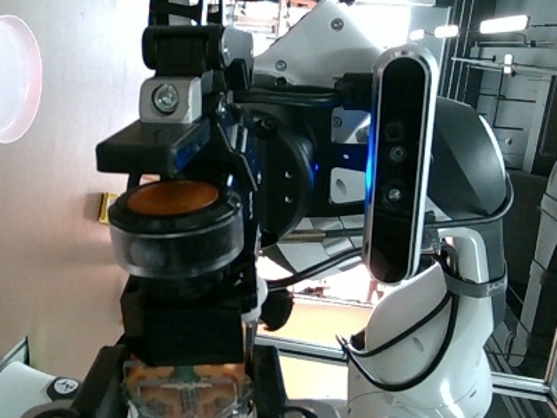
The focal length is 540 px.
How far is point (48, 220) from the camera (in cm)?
100.6
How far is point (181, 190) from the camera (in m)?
0.152
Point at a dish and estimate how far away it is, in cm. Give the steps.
Pixel: (3, 60)
Edges: (2, 16), (2, 142)
Apparent span = 142 - 16 = 126 px
Actual span ≈ 18.3 cm
Depth = focal length × actual span / apparent span = 540 × 18.3 / 126 = 78.4 cm
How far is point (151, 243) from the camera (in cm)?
13.2
